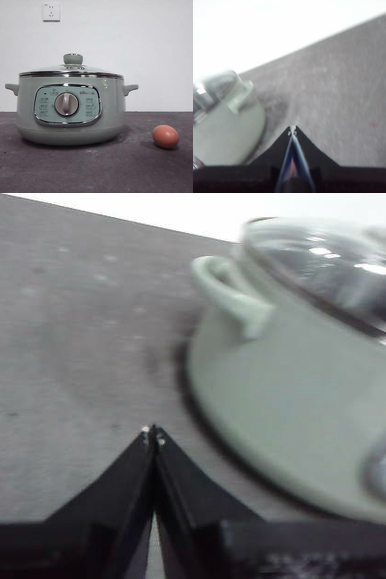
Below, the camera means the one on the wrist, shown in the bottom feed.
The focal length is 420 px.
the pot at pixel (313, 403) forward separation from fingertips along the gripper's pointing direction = 0.108 meters
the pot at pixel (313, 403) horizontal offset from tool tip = right: 0.094 meters
